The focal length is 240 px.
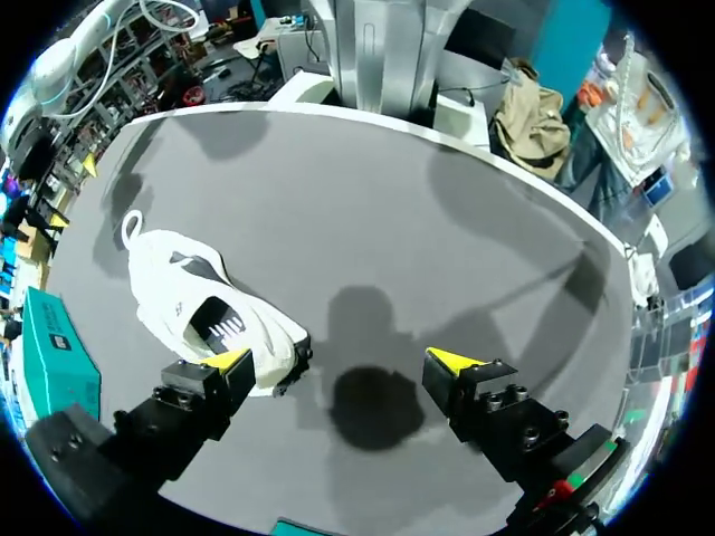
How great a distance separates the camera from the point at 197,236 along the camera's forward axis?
290mm

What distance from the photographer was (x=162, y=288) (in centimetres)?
16.6

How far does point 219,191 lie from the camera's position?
312 millimetres

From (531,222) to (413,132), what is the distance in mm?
248

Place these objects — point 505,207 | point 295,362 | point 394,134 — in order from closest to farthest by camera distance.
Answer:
point 295,362, point 505,207, point 394,134

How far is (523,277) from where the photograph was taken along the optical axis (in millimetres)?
266

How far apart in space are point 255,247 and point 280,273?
5.1 cm

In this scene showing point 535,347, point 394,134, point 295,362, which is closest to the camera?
point 295,362

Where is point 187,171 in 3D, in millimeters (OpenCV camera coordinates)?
(-297, -176, 332)

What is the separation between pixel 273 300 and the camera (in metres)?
0.261

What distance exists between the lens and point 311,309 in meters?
0.258

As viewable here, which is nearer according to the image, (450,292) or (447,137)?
(450,292)

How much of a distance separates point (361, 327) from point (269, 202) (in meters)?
0.203

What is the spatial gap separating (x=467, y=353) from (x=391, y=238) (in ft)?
0.548

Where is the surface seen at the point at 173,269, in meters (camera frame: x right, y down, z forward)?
(-0.167, 0.002, 0.179)

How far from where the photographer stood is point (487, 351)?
238 millimetres

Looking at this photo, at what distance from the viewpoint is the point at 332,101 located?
0.696 metres

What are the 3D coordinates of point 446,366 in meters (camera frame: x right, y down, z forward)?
(0.038, 0.040, 0.083)

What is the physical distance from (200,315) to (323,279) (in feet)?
0.470

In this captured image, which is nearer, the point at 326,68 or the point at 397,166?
the point at 397,166

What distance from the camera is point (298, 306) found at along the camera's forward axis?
25.9cm

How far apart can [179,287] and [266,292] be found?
110mm
